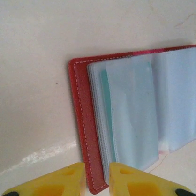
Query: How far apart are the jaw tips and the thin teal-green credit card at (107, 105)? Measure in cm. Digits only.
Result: 5.2
